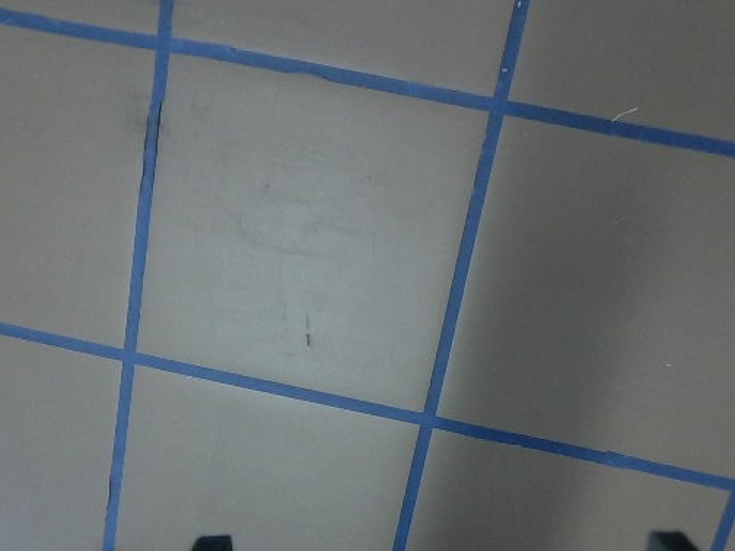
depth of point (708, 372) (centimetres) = 48.5
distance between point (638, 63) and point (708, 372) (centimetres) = 22.6
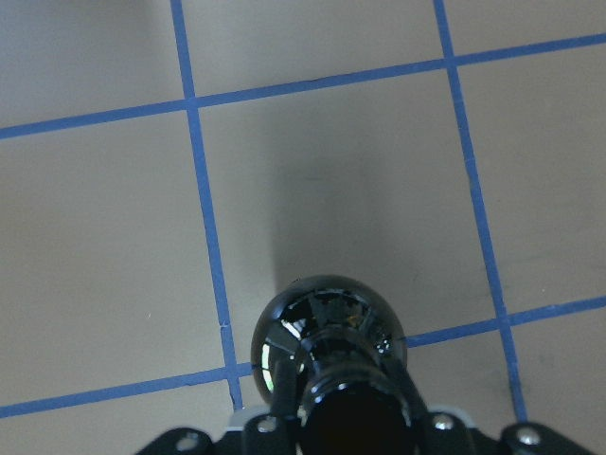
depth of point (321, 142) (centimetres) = 39.6
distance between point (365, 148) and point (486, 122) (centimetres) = 11.5
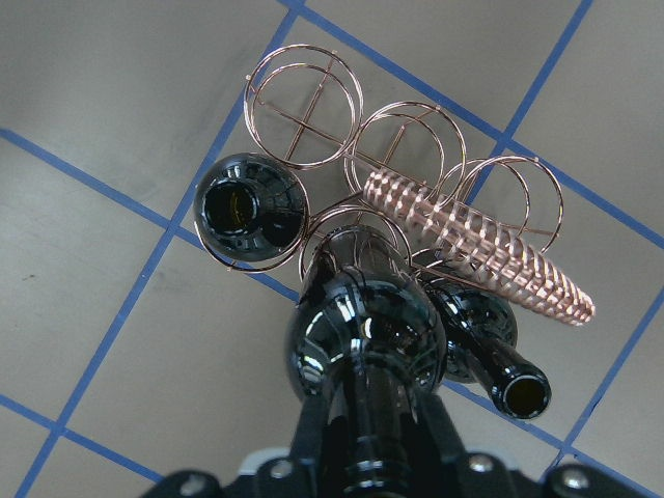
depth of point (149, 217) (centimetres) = 46.4
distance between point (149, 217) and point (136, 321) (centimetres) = 10.5
